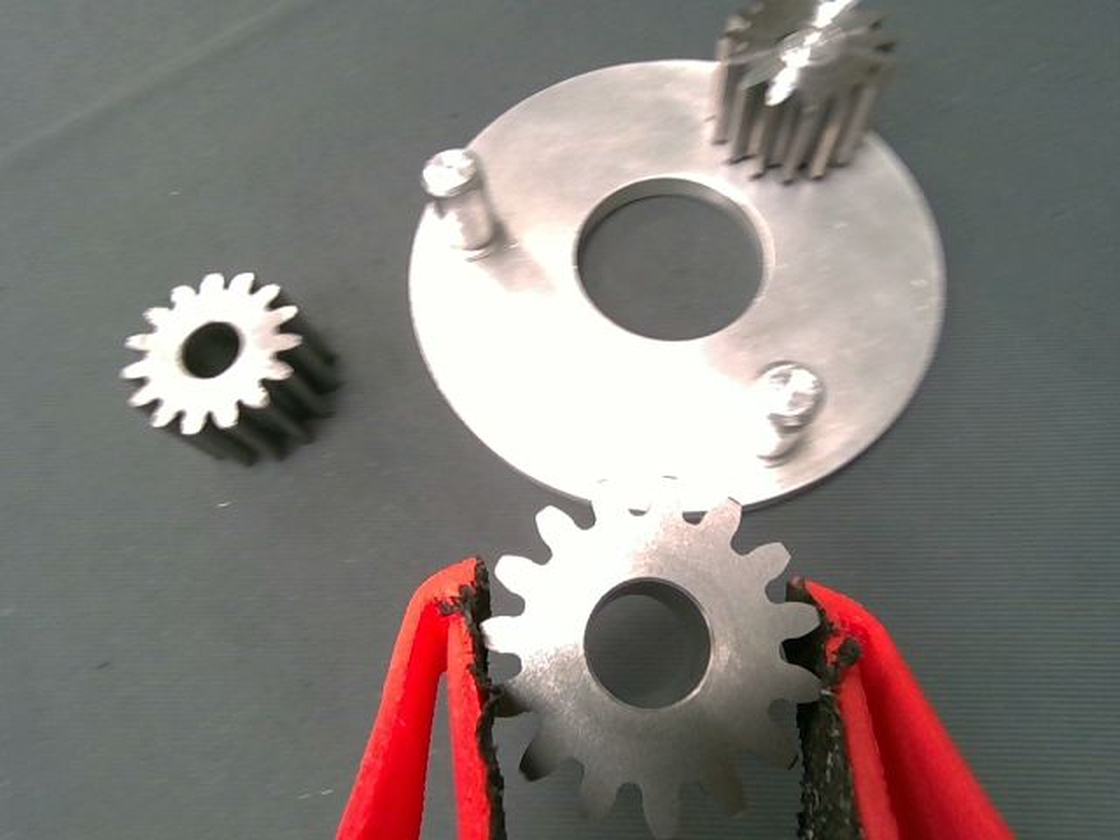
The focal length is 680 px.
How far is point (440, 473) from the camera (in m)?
0.168
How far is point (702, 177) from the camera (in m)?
0.184
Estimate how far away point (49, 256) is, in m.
0.196
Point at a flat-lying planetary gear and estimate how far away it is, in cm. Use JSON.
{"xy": [807, 65], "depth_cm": 16.0}
